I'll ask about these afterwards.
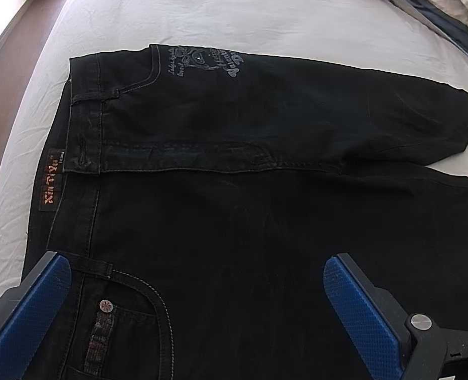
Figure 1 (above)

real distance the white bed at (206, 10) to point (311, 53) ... 0.225 m
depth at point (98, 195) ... 0.259 m
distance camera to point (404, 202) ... 0.316 m
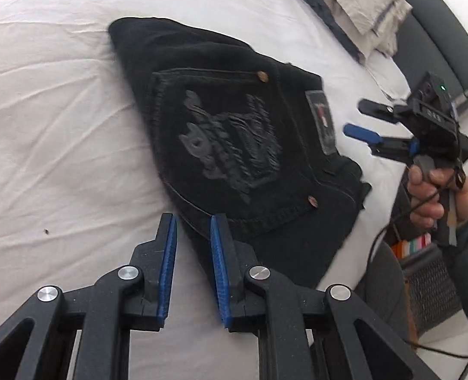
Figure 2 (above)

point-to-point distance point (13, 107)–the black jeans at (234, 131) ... 0.159 m
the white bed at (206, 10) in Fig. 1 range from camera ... 0.539 m
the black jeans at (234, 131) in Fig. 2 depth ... 0.193 m
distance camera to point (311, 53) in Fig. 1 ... 0.514 m
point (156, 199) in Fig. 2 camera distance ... 0.163 m
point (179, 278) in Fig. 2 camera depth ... 0.148 m
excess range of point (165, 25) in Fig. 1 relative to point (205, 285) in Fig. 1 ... 0.242 m
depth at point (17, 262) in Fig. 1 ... 0.221 m
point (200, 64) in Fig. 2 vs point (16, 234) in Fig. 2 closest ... point (16, 234) in Fig. 2
